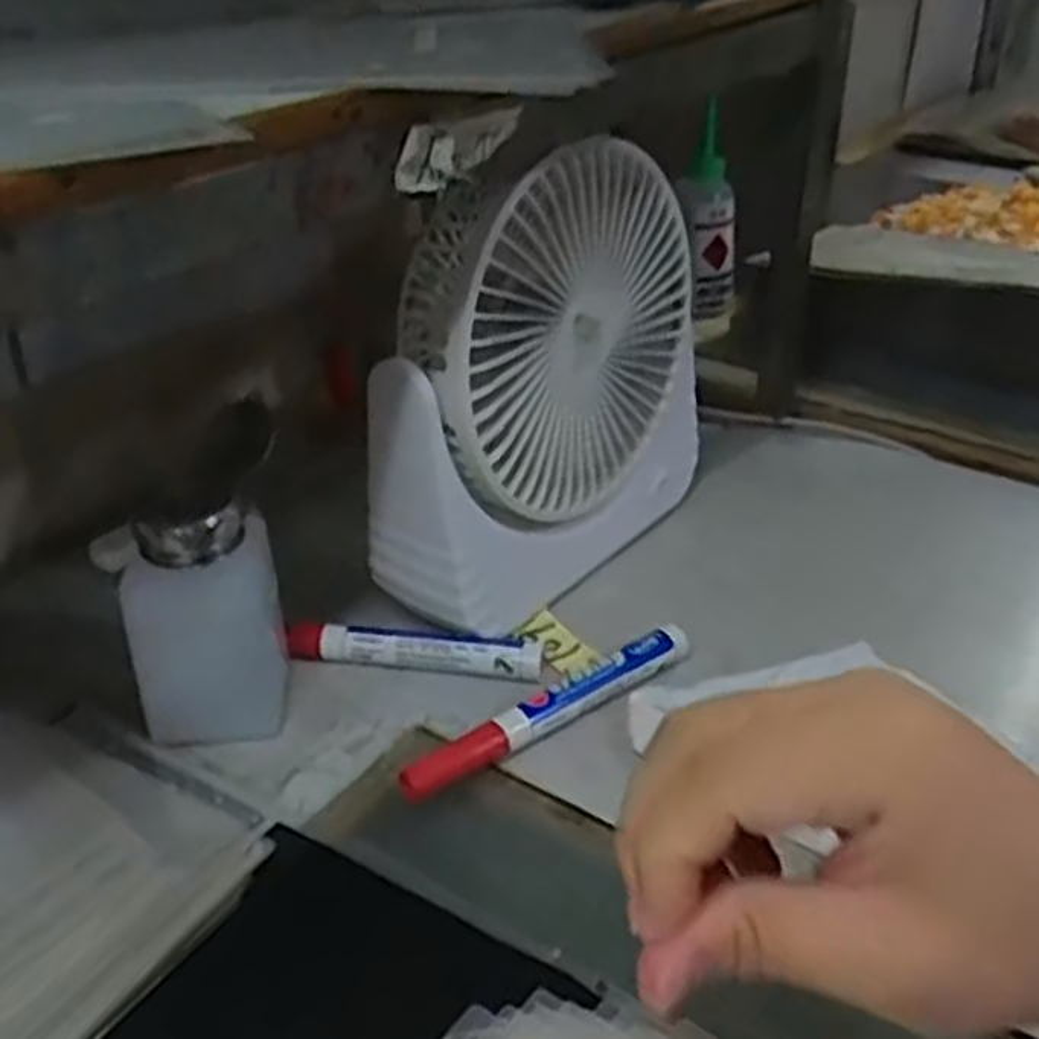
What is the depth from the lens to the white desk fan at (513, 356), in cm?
50.8
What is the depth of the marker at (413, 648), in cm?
48.1
